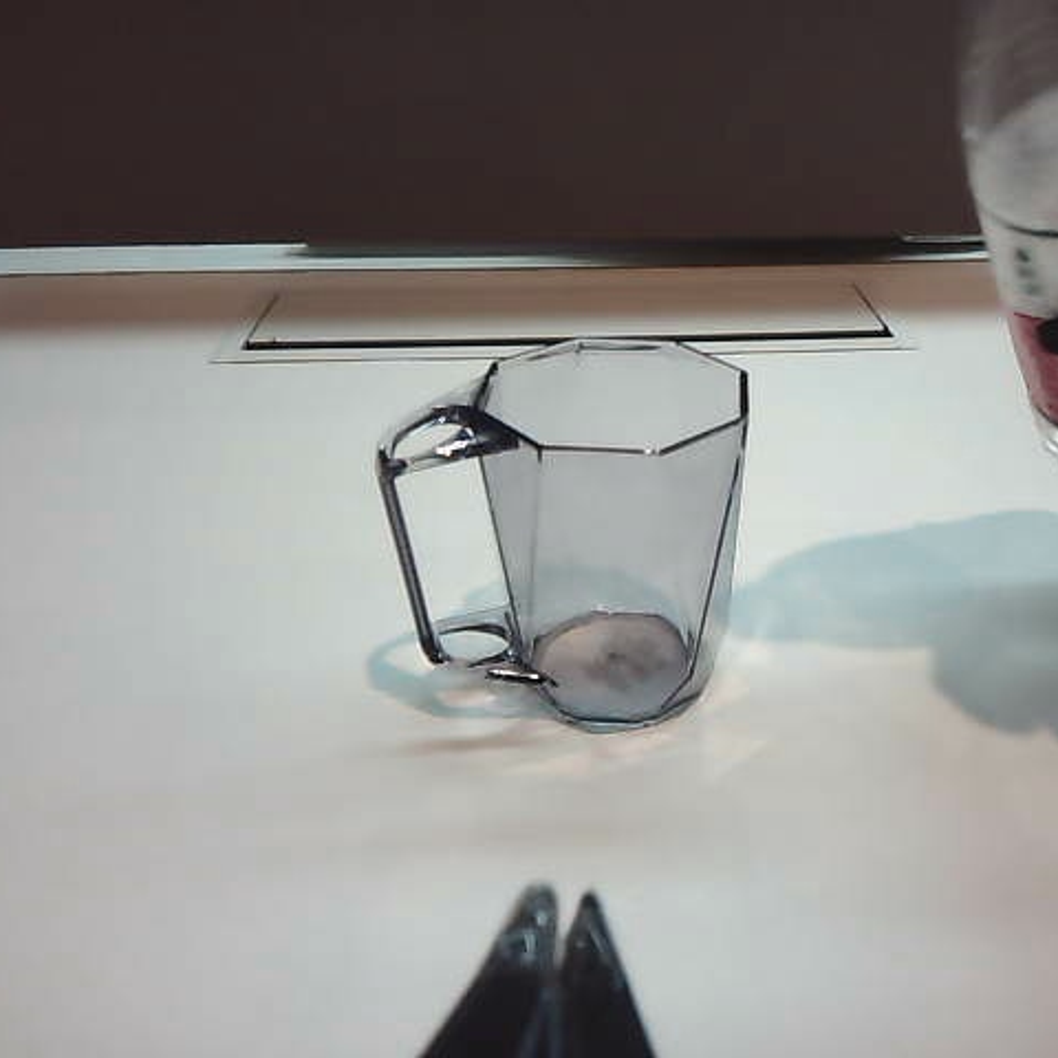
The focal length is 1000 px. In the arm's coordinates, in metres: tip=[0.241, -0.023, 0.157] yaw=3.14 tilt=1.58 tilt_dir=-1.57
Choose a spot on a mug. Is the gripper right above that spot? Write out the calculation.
Mug: pixel (627, 616)
Where the gripper would land: below the picture
Offset right in the picture ≈ -0.002 m
Offset up in the picture ≈ 0.177 m
Picture right, in the arm's axes = (cos(yaw), sin(yaw)) = (cos(3.14), sin(3.14)) = (-1.000, 0.002)
Picture up, in the arm's axes = (-sin(yaw), cos(yaw)) = (-0.002, -1.000)
Move = offset right × picture right + offset up × picture up = -0.002 × (-1.000, 0.002) + 0.177 × (-0.002, -1.000) = (0.002, -0.177) m
New position = tip + move = (0.241, -0.023) + (0.002, -0.177) = (0.243, -0.200) m
Distance to move = √(0.002² + (-0.177)²) = 0.177 m
Lined up (within 0.02 m)? 0.177 ≥ 0.02, so no
